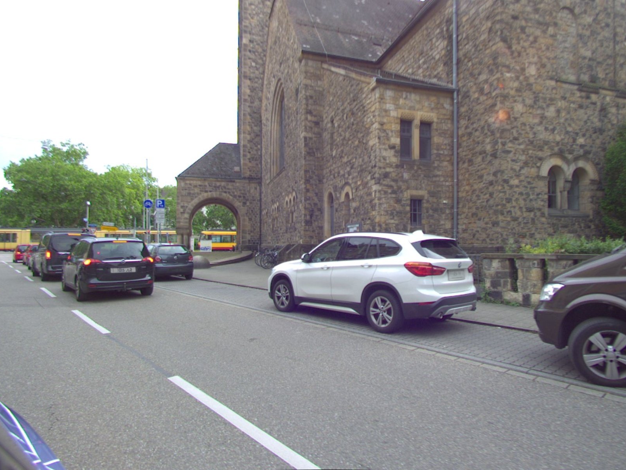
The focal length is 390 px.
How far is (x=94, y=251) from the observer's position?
10033 millimetres

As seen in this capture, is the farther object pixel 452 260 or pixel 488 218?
pixel 488 218

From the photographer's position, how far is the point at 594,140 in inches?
512

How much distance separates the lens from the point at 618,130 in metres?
13.4

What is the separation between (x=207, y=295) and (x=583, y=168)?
13.0m

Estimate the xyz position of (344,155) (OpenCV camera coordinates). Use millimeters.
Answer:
(1374, -3327, 16825)

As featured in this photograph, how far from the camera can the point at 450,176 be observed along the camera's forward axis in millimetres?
14197

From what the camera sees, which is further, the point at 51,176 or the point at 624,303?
the point at 51,176

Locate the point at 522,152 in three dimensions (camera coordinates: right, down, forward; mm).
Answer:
(6743, -2556, 12241)

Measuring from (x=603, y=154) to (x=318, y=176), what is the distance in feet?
38.8

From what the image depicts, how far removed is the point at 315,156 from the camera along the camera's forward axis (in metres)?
19.8

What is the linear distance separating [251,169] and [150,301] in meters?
25.7

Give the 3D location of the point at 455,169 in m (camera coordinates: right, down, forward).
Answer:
(5.21, -2.32, 14.02)

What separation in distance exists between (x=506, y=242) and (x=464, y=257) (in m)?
6.94

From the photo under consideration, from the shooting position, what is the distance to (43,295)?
12.0m

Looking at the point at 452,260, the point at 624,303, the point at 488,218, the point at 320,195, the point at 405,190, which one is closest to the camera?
the point at 624,303

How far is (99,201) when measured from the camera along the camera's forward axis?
7769cm

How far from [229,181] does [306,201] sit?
16.7 meters

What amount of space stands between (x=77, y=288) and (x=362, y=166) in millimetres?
9863

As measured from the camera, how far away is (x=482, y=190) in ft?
41.7

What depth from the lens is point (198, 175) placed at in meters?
34.1

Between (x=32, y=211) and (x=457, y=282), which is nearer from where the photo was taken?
(x=457, y=282)

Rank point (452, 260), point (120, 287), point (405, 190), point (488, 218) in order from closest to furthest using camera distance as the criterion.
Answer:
point (452, 260)
point (120, 287)
point (488, 218)
point (405, 190)
